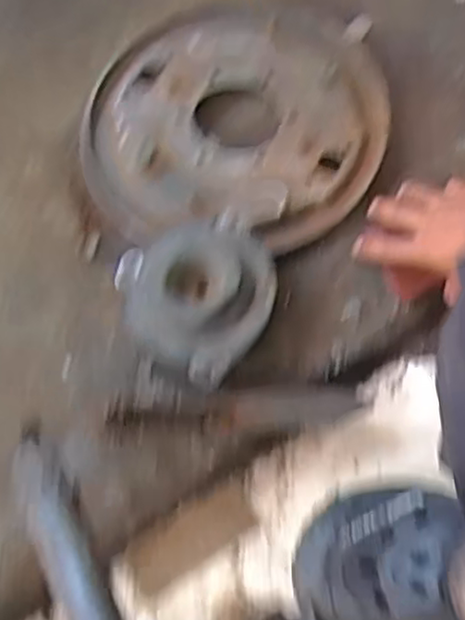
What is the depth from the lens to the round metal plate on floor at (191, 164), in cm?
70.9
